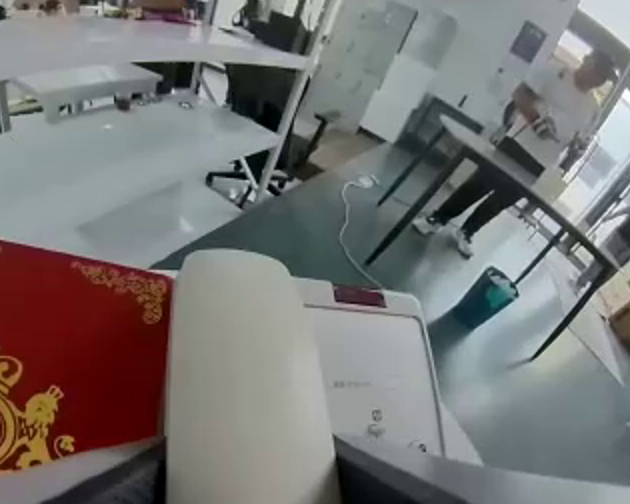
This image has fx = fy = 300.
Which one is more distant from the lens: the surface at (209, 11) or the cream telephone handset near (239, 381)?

The surface at (209, 11) is the more distant one.

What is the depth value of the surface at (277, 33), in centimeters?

Close to 104.8 centimeters.

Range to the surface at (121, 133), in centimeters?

It's about 90.9 centimeters away.

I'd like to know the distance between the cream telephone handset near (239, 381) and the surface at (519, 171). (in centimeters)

Around 184.4 centimeters, point to point.

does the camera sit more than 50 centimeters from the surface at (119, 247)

yes

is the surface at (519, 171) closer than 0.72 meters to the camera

no

